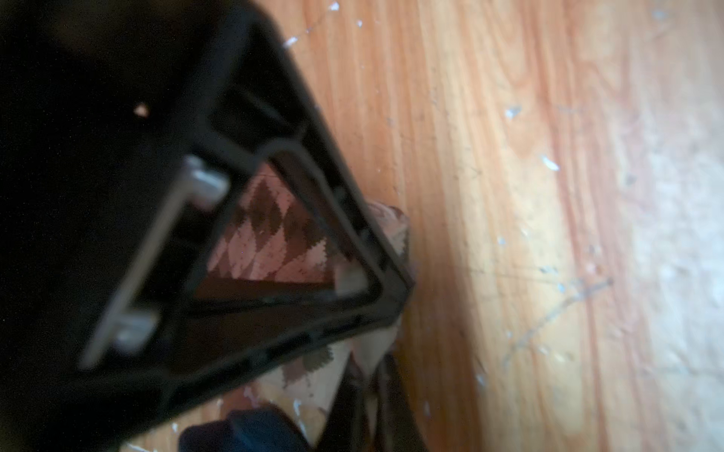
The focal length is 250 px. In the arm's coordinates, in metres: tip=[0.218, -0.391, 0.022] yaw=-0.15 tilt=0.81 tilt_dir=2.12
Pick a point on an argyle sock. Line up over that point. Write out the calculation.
Argyle sock: at (274, 231)
Spot straight below the gripper: (377, 356)
Offset right in the picture ~ -0.056 m
Offset up in the picture ~ 0.048 m
Picture right, in the arm's axes = (cos(yaw), sin(yaw)) = (cos(-0.15), sin(-0.15)) = (0.989, -0.149)
Picture up, in the arm's axes = (-sin(yaw), cos(yaw)) = (0.149, 0.989)
Move = offset right * picture right + offset up * picture up = -0.056 * (0.989, -0.149) + 0.048 * (0.149, 0.989) = (-0.048, 0.056) m
Target = tip + move = (0.218, -0.391) + (-0.048, 0.056) = (0.170, -0.335) m
Length of the move = sqrt((-0.048)**2 + 0.056**2) = 0.074 m
Already lined up (within 0.02 m)? 0.074 >= 0.02, so no
